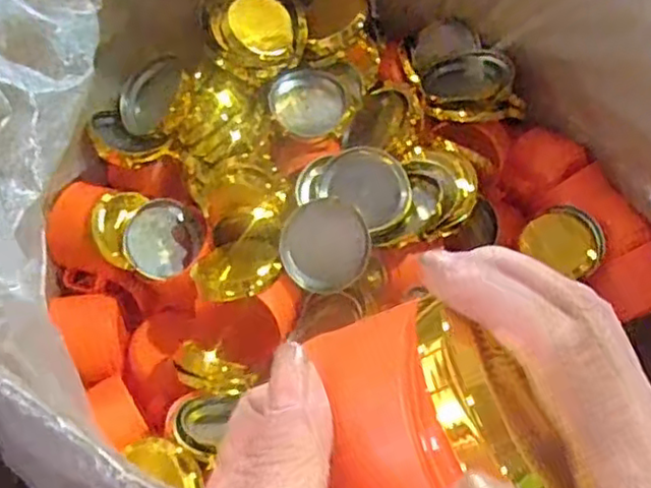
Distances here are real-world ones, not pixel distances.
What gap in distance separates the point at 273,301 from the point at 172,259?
129 mm

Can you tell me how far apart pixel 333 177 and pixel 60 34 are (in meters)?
0.267

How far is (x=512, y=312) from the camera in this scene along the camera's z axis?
0.621 ft

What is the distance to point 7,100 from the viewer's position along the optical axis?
18.90 inches

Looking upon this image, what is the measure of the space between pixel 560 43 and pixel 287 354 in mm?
586

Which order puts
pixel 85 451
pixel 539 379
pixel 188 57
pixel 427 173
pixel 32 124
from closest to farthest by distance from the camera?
1. pixel 539 379
2. pixel 85 451
3. pixel 32 124
4. pixel 427 173
5. pixel 188 57

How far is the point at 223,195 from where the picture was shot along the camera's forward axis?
67.2cm

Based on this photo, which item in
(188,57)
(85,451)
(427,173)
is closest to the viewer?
(85,451)

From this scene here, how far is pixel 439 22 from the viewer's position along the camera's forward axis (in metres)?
0.758

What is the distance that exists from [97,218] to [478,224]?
0.393 meters

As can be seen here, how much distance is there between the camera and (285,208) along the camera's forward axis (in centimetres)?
65.5

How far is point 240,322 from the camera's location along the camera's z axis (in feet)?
2.297

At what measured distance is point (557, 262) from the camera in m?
0.725

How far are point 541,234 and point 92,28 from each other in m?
0.485

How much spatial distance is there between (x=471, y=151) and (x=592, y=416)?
55.3cm

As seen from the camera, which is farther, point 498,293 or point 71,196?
point 71,196

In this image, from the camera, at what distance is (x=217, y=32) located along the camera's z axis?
28.15 inches

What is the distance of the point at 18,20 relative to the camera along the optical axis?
54.2 cm

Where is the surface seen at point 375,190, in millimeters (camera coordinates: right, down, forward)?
(48, -51, 656)

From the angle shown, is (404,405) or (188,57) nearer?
(404,405)

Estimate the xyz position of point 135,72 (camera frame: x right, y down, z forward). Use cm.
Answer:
(-20.1, -18.1, 73.0)

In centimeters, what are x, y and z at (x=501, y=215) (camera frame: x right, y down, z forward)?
(19.5, -3.2, 76.1)

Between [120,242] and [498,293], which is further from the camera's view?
[120,242]
